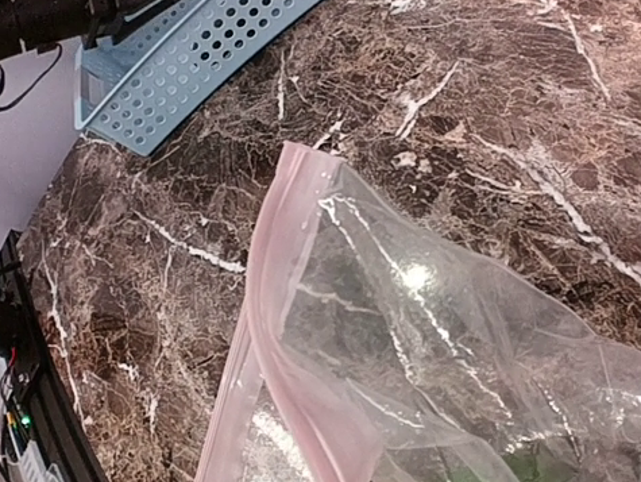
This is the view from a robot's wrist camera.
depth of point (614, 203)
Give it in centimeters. 20.6
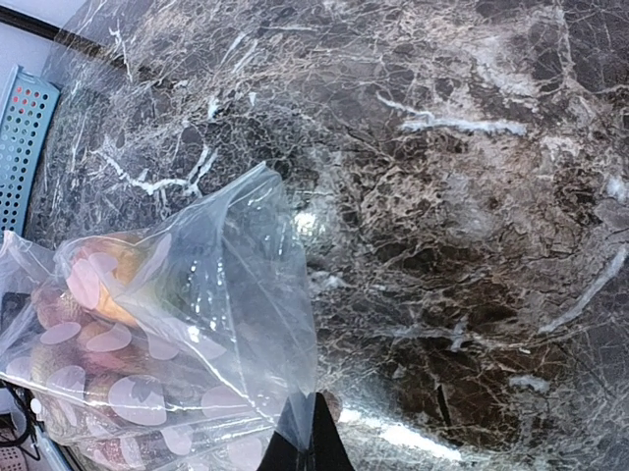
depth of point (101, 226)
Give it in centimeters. 24.4
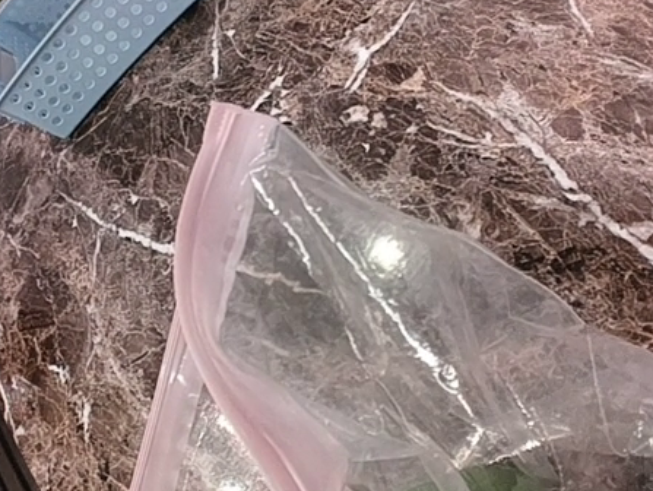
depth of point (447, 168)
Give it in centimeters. 23.0
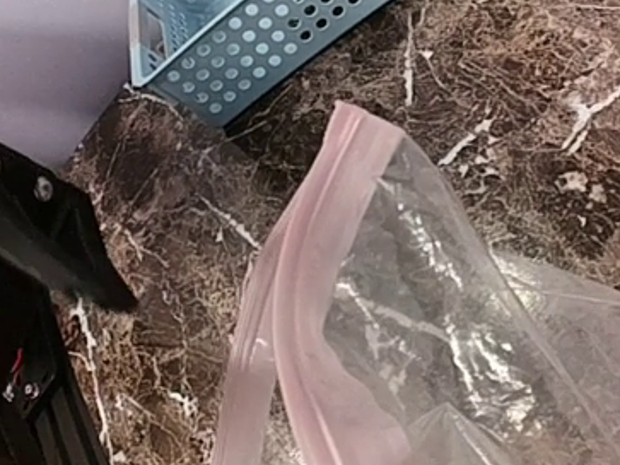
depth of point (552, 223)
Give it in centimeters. 26.8
